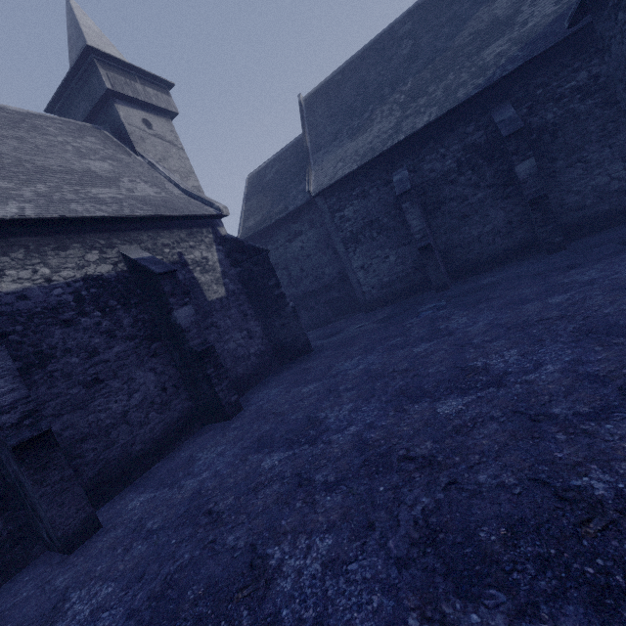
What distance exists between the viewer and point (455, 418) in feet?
15.4

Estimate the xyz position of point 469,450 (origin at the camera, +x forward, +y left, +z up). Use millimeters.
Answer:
(3918, -1953, -1720)

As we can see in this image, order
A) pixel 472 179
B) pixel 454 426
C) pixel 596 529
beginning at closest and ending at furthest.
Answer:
pixel 596 529 → pixel 454 426 → pixel 472 179

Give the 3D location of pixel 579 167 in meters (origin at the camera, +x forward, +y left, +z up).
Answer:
(11.85, -10.09, 5.50)

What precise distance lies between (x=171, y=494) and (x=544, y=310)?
29.4ft

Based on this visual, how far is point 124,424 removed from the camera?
810 cm

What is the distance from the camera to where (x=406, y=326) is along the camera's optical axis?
11.1m

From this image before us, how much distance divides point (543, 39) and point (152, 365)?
17323 millimetres

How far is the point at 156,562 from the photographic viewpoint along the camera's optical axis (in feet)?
14.6

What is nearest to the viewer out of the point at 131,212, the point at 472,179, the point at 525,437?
the point at 525,437

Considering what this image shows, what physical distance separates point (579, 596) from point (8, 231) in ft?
36.6

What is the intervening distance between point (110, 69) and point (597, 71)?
19.1 meters

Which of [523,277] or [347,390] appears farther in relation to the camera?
[523,277]

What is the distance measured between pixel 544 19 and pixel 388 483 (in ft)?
55.4

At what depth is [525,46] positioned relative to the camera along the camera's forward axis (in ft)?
38.0

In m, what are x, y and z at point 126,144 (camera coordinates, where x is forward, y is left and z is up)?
(14.15, 8.42, 7.63)

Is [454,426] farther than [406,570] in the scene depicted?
Yes

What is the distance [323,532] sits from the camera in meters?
3.65

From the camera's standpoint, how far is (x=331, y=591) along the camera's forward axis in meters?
2.93

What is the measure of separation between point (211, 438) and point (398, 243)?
12.1 m

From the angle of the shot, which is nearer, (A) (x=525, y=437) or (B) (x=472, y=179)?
(A) (x=525, y=437)

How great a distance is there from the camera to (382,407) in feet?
19.6

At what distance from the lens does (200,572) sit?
3887mm
